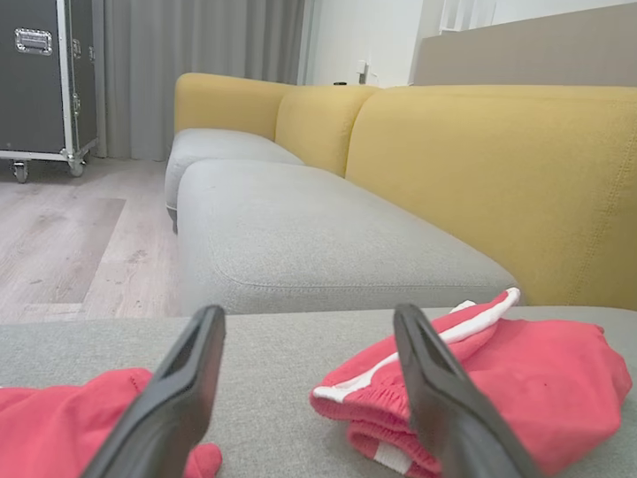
Question: Report the depth value at pixel x=289, y=177.
Answer: roughly 1.25m

Question: Please give distance of pixel x=92, y=11 from pixel x=355, y=68.
Answer: roughly 1.81m

Question: From the camera's point of view, which is nearer: pixel x=40, y=70 or pixel x=92, y=11?
Answer: pixel x=40, y=70

Question: Depth reading at pixel x=530, y=254?
Answer: roughly 0.81m

Question: If I'm looking through this camera, how far away is pixel x=355, y=68?
Answer: roughly 2.44m

